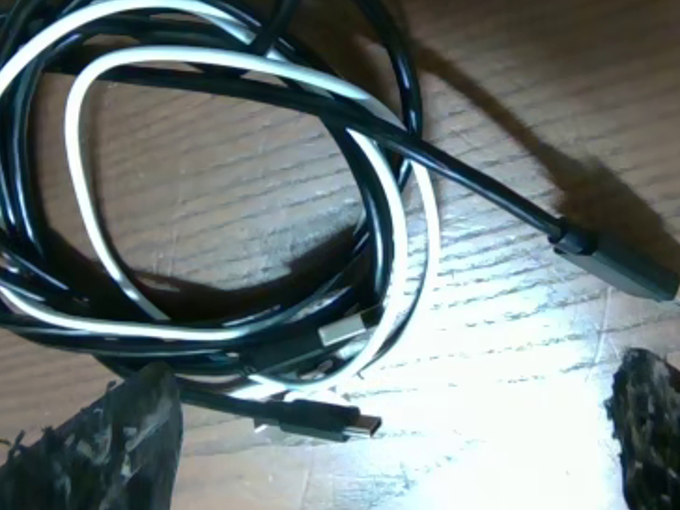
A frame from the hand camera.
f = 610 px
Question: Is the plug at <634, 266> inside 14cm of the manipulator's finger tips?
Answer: yes

